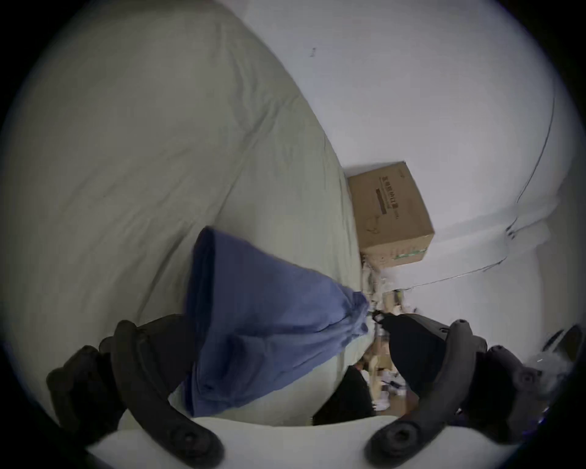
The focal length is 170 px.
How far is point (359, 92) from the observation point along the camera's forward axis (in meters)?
0.676

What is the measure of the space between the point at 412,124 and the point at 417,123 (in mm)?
37

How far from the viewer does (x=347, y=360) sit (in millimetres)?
462

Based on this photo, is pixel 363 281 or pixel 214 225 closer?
pixel 214 225

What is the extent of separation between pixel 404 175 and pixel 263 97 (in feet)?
3.781

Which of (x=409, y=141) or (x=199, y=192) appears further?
(x=409, y=141)

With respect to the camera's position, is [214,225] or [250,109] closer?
[214,225]

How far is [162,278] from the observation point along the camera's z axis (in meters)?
0.095

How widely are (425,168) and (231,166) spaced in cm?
152.1

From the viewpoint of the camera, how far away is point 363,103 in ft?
2.393

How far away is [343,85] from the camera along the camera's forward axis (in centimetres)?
65.5

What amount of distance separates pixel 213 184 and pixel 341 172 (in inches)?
40.38

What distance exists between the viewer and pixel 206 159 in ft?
0.484

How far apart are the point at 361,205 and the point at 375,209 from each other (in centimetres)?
9.9

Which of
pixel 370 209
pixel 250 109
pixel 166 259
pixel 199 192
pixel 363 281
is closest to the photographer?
pixel 166 259

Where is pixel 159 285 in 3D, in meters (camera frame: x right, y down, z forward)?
(-0.091, 0.034, 0.091)

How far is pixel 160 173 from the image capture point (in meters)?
0.104

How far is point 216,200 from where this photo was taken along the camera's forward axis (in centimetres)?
15.3

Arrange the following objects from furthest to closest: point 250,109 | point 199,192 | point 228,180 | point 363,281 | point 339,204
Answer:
point 363,281
point 339,204
point 250,109
point 228,180
point 199,192

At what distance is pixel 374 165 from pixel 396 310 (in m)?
2.196

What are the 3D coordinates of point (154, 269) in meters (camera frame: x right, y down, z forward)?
(-0.093, 0.023, 0.091)

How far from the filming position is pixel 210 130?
0.510 feet

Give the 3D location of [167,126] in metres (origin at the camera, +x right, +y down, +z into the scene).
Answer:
(-0.113, -0.097, 0.108)
